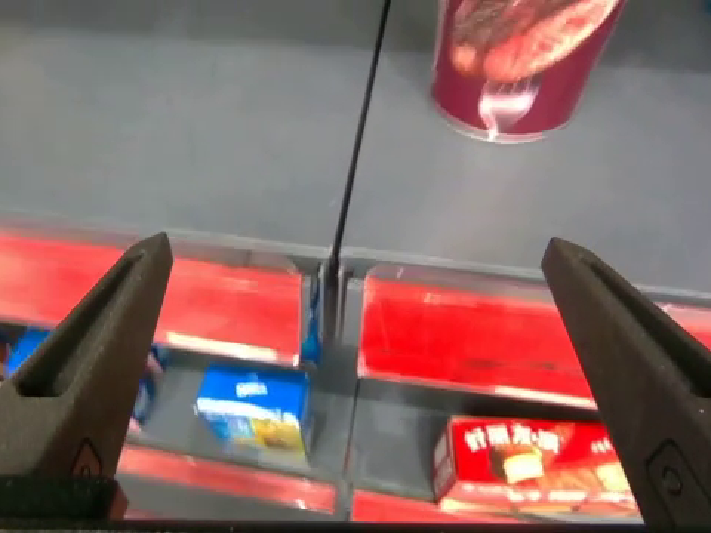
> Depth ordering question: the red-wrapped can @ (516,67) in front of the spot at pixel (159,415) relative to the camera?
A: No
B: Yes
B
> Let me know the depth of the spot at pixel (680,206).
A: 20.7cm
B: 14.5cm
A
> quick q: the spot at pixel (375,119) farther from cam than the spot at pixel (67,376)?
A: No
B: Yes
B
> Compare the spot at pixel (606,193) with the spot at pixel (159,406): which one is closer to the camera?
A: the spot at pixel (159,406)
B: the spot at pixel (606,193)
B
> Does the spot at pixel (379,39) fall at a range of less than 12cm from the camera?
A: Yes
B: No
B
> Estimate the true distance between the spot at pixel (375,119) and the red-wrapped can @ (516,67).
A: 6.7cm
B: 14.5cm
A
